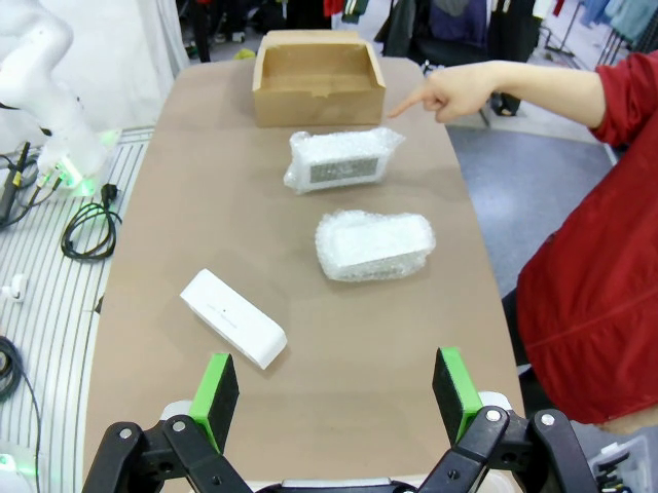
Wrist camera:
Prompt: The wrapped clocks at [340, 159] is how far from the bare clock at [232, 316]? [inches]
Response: 11.3in or so.

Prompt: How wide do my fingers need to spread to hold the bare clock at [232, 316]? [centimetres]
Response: I'd say 4.9cm.

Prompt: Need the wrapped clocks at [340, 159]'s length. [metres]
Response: It comes to about 0.159m.

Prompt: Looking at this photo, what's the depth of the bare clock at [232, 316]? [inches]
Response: I'd estimate 16.4in.

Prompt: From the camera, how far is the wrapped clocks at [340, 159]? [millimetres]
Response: It's about 555mm away.

